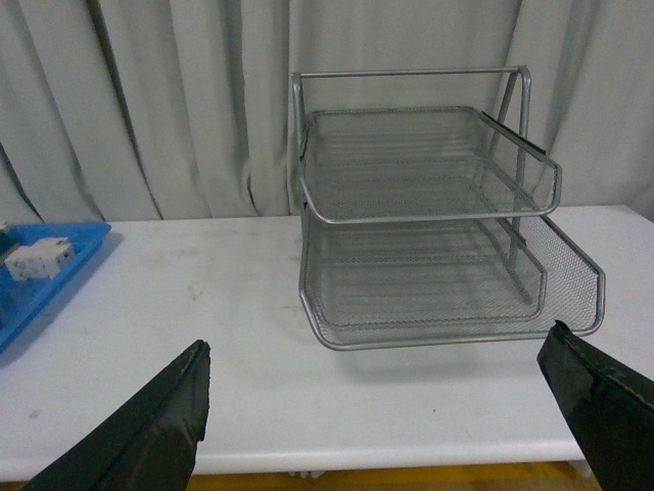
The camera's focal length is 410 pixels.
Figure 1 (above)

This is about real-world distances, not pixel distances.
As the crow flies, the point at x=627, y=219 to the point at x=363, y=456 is 0.654 m.
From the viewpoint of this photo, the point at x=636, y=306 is 0.518 m away.
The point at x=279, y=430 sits 0.380 m from the camera.
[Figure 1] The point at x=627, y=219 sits 0.709 m from the camera.
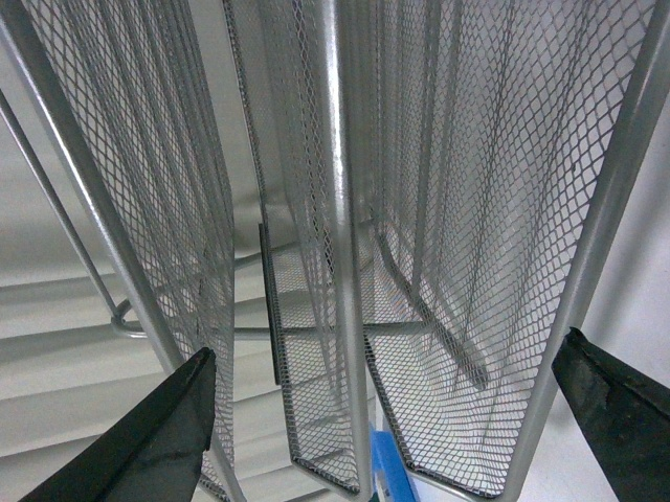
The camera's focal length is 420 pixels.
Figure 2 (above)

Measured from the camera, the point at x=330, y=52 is 0.085 m away.
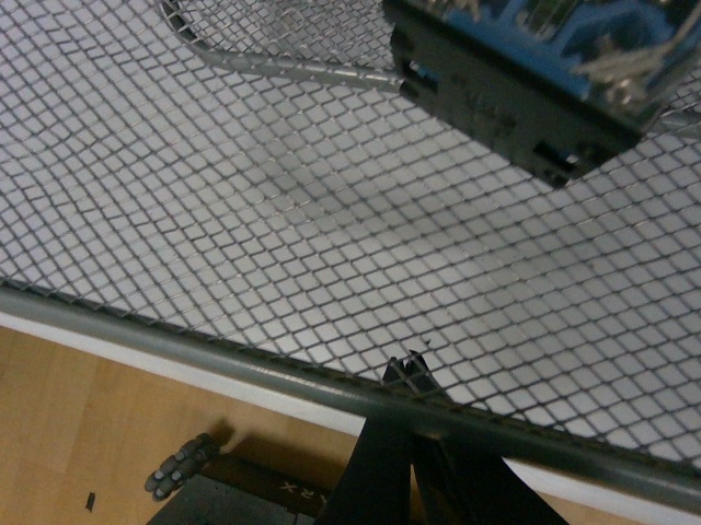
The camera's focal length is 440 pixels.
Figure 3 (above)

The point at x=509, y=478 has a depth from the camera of 0.065 m.
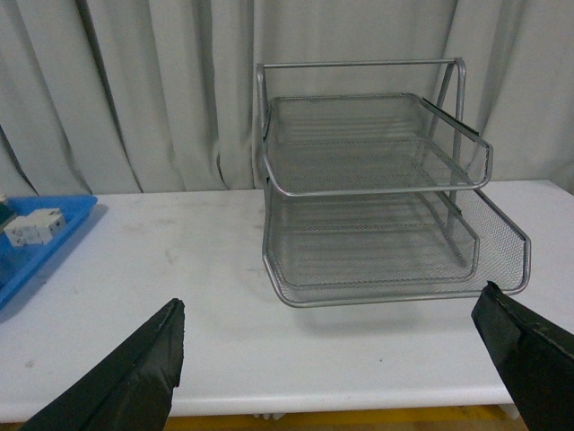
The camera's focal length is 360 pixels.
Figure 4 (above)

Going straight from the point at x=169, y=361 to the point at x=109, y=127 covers 0.668 m.
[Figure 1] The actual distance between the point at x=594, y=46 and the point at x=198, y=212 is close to 0.668 m.
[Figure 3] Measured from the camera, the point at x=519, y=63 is 0.059 m away.
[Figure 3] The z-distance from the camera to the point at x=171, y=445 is 0.844 m.
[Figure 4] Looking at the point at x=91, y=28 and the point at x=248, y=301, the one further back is the point at x=91, y=28.
